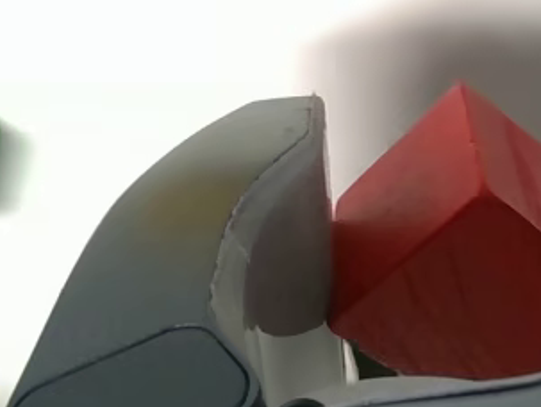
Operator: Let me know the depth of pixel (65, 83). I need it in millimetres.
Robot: 231
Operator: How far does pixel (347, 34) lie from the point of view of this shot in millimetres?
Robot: 209
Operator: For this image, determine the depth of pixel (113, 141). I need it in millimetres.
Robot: 241
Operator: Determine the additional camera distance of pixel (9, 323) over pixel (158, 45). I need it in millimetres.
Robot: 78
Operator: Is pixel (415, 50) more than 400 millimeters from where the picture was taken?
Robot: No
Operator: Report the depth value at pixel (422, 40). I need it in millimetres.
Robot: 206
